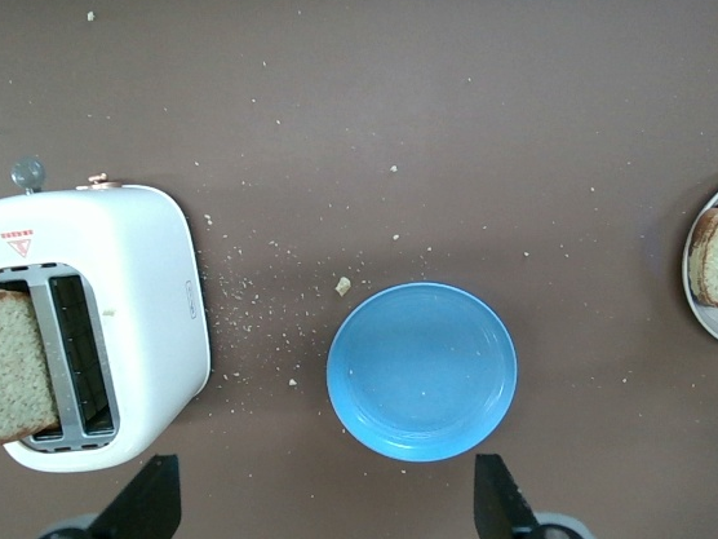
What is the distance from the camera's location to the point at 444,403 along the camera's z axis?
54.6 centimetres

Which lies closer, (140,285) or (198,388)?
(140,285)

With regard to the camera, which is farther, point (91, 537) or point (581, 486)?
point (581, 486)

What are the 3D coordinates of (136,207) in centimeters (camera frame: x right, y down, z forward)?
(-18.9, -5.2, 42.3)

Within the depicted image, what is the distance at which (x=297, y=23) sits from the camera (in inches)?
19.15

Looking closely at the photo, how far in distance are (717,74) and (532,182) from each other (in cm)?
20.3

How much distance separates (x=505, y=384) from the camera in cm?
52.8

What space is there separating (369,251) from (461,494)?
0.302 m

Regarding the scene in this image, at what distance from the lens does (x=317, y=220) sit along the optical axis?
52.0 centimetres

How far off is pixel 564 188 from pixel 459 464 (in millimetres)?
325

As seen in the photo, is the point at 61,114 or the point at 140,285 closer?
the point at 140,285

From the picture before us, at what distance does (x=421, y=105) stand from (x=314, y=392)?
32.4 cm

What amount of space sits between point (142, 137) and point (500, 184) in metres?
0.366

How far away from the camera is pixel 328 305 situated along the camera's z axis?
0.535m

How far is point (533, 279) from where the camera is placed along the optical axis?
526 mm

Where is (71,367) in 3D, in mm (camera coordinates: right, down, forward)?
(-226, 77, 390)

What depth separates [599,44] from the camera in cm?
48.4

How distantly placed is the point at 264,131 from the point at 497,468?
43.7 cm

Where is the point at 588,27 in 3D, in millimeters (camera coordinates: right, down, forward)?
(221, -233, 481)

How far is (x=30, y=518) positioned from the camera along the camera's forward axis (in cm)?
58.9

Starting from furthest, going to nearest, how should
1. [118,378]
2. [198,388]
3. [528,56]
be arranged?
[198,388], [528,56], [118,378]

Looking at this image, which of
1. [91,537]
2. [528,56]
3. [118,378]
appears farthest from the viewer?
[528,56]

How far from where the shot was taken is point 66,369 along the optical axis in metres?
0.385
